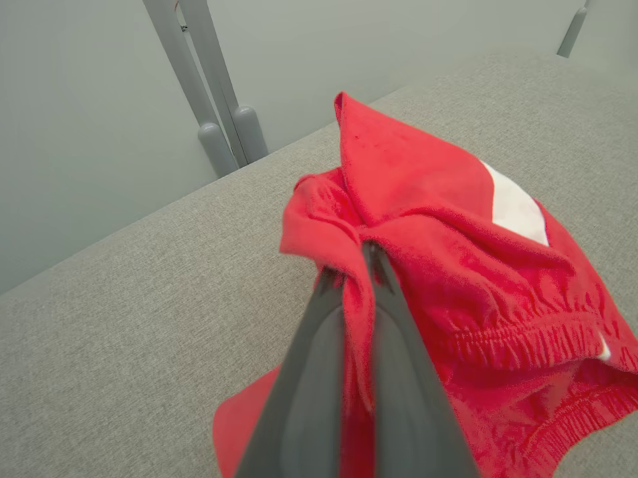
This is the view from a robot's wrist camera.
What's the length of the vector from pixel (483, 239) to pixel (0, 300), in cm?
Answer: 34.9 cm
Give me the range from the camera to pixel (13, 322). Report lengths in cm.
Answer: 24.5 cm
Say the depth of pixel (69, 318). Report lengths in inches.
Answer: 9.4 in
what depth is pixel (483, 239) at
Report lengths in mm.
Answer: 114 mm
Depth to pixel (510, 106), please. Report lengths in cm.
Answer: 33.2 cm
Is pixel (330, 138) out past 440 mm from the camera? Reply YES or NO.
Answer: NO
